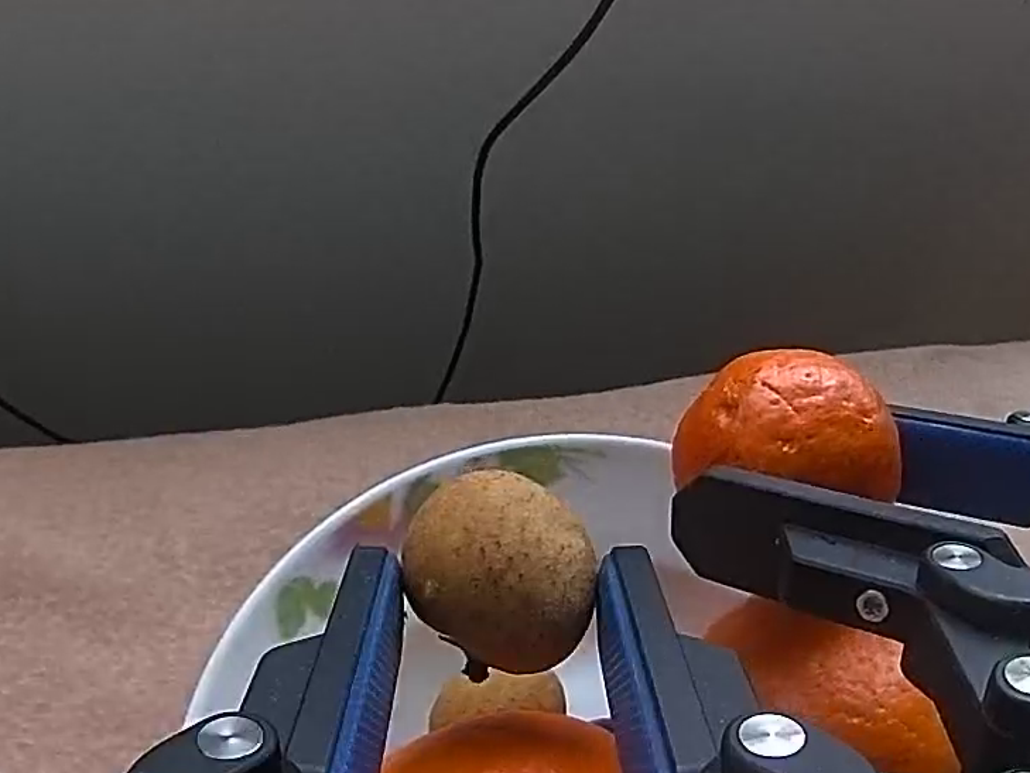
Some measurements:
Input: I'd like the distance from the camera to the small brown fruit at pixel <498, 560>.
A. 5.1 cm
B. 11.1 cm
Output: B
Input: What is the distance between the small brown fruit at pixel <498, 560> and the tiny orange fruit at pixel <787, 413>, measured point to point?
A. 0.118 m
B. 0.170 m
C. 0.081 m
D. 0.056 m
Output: D
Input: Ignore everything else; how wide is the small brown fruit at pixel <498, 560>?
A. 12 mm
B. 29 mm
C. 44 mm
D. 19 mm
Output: B
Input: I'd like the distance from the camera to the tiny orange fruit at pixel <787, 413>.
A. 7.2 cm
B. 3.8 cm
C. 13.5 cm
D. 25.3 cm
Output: C
